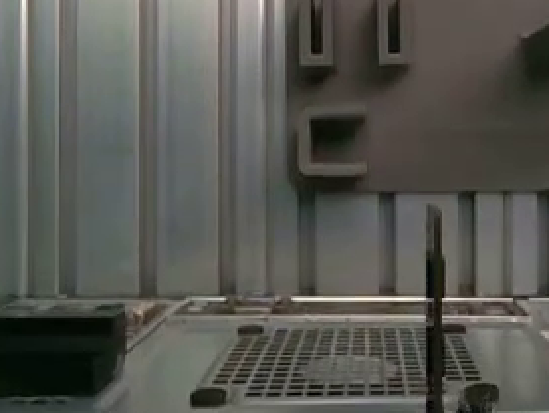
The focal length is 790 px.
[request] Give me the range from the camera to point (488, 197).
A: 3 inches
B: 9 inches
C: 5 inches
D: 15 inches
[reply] D
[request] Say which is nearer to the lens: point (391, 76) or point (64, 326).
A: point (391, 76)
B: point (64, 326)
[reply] B
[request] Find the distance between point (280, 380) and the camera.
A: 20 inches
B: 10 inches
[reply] B
